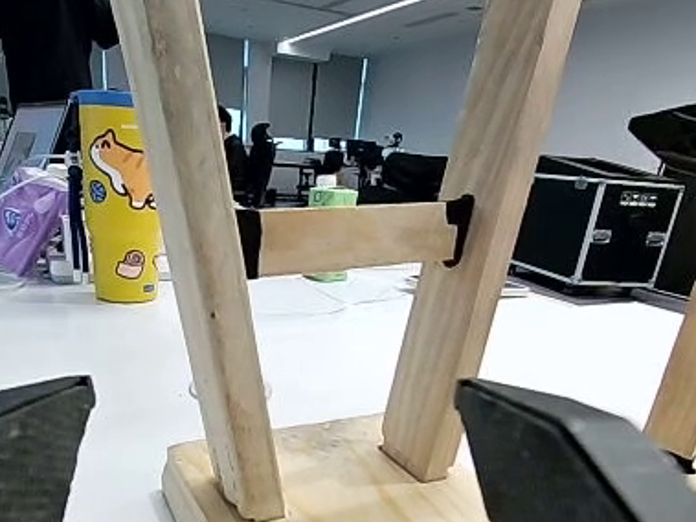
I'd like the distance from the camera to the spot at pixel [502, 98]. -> I'd say 10 inches.
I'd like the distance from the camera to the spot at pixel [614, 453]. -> I'd say 3 inches.
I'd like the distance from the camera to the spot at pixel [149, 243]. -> I'd say 23 inches.
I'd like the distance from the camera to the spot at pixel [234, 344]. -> I'd say 7 inches.
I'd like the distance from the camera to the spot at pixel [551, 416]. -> I'd say 3 inches.
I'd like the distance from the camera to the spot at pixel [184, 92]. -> I'd say 7 inches.
